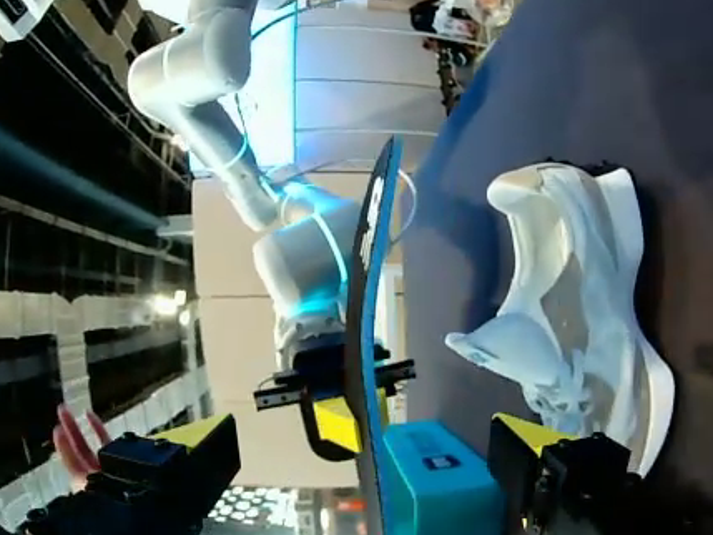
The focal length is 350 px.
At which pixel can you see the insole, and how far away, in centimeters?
(363, 328), 15.2 centimeters

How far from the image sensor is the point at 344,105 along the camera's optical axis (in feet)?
7.770

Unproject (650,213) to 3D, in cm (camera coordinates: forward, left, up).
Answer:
(20.4, -23.2, 4.7)

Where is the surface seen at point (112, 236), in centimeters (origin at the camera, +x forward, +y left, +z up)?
(501.9, 422.9, 59.3)

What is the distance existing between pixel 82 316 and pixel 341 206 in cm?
546.7

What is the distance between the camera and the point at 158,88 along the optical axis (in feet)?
1.317

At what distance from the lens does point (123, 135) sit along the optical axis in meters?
4.853

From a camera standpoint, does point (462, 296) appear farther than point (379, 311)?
No

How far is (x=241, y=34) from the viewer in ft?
1.358

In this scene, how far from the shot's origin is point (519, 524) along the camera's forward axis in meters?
0.345

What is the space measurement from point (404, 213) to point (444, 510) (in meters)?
0.819

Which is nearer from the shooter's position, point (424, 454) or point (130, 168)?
point (424, 454)

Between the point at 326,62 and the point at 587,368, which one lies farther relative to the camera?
the point at 326,62

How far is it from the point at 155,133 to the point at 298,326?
23.276 ft

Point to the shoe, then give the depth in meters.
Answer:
(574, 314), 0.189 meters

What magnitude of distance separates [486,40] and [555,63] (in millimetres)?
2059

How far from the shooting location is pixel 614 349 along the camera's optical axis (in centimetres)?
18.3

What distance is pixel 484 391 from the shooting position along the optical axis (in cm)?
51.2

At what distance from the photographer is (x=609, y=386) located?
179mm
